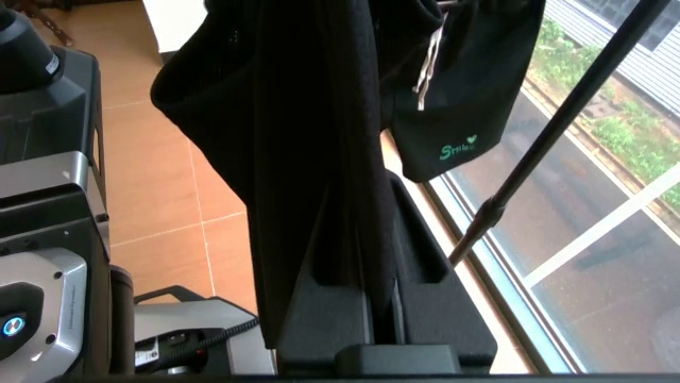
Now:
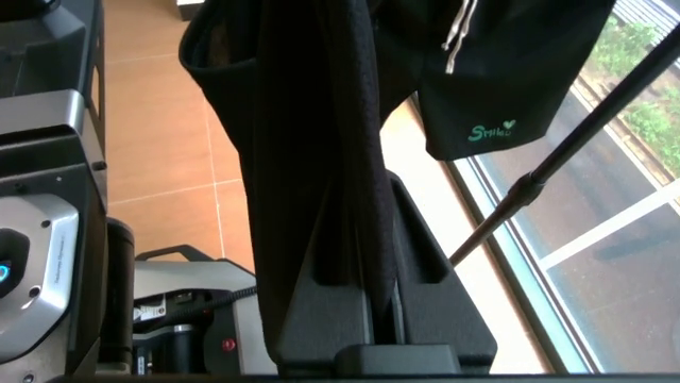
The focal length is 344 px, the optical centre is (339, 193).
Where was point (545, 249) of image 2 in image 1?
[524, 264]
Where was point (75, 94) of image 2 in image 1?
[80, 154]
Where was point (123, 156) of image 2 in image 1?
[109, 201]
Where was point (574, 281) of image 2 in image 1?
[554, 293]
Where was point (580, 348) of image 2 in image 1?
[567, 357]
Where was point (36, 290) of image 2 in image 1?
[52, 337]
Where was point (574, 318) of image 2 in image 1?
[558, 329]
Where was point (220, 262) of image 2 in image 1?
[211, 300]
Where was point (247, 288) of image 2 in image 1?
[239, 324]
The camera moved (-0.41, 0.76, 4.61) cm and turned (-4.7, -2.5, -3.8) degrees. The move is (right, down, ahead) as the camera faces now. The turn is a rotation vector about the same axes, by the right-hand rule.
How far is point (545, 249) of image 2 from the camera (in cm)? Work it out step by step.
Match in image 1: (524, 264)
Lens distortion: small
Without the rotation = (524, 264) rotated by (4.7, 2.5, 3.8) degrees = (537, 249)
Parallax in x = 537 − 545 = -8 px, too small to triangulate
Depth by eye ≈ 125.3 cm
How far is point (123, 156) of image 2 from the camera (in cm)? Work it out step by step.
Match in image 1: (109, 201)
Lens distortion: small
Without the rotation = (109, 201) rotated by (4.7, 2.5, 3.8) degrees = (130, 159)
Parallax in x = 130 − 123 = 7 px, too small to triangulate
Depth by eye ≈ 132.1 cm
